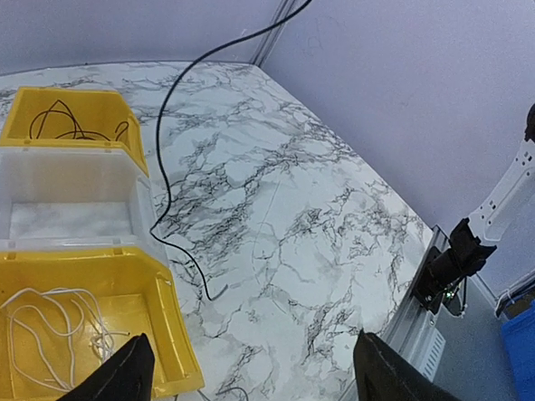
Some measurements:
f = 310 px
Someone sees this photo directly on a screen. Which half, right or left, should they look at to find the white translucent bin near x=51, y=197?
left
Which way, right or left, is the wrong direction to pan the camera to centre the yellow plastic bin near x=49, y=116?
right
